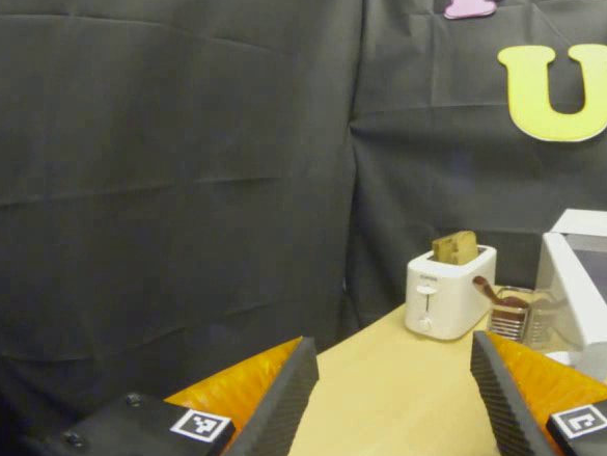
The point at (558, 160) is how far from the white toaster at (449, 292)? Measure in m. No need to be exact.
I'd say 0.55 m.

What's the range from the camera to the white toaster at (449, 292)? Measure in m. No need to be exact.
Its depth is about 0.55 m.

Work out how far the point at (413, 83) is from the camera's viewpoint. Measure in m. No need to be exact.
Depth: 0.91 m.

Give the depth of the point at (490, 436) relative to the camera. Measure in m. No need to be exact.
Close to 0.31 m.

